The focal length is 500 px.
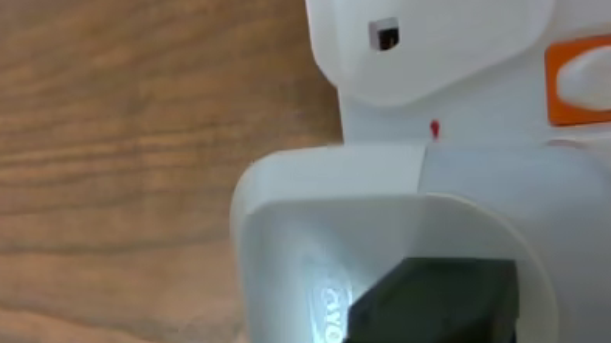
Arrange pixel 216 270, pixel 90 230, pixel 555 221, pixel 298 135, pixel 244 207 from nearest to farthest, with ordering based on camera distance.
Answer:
1. pixel 555 221
2. pixel 244 207
3. pixel 298 135
4. pixel 216 270
5. pixel 90 230

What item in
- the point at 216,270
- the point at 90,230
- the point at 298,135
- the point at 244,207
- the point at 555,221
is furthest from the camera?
the point at 90,230

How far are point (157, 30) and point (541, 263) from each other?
137 mm

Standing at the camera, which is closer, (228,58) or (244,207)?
(244,207)

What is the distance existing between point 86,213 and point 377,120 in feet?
0.430

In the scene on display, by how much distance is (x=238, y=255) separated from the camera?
0.092 metres

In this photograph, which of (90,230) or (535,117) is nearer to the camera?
(535,117)

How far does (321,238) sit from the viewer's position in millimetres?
80

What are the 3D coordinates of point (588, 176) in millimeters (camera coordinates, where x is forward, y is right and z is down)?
(70, 40, 1)

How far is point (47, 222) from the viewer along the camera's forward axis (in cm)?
20.0

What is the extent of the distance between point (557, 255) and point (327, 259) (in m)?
0.033

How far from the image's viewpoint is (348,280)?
78 millimetres

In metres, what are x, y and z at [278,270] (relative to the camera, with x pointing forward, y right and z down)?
(0.086, -0.005, 0.017)

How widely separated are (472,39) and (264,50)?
0.069 metres

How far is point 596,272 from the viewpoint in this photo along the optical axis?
0.066m

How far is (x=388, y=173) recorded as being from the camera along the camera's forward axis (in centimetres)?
7.7

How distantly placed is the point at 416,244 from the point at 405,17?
48 millimetres

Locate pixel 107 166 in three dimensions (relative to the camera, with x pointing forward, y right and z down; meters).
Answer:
(0.181, -0.070, -0.001)

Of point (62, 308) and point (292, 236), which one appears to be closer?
point (292, 236)

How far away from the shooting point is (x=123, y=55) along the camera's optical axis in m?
0.170

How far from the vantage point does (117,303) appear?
190mm

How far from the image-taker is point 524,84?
92mm
